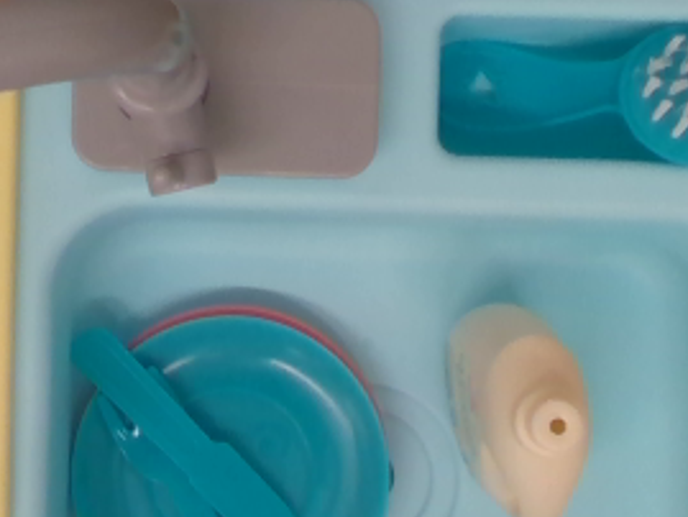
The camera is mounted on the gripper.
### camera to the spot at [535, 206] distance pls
about 44.5cm

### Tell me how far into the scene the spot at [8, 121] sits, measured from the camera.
about 42.0cm

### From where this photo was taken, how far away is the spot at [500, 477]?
about 44.3cm

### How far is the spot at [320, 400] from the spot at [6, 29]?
about 24.6cm

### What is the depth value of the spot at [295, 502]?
about 49.0cm

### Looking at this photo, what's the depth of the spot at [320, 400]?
about 48.8cm

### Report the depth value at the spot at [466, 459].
about 48.9cm

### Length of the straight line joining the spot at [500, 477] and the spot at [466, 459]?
about 4.7cm

